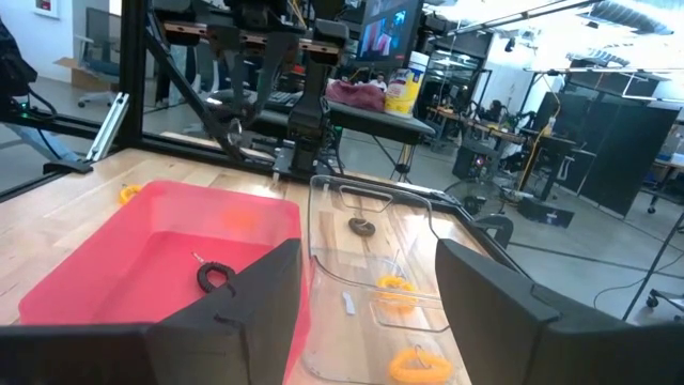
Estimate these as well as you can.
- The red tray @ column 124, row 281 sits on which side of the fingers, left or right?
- Left
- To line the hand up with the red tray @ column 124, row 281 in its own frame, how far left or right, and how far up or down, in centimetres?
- Left 23 cm / down 15 cm
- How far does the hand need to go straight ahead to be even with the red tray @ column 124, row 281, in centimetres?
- About 20 cm
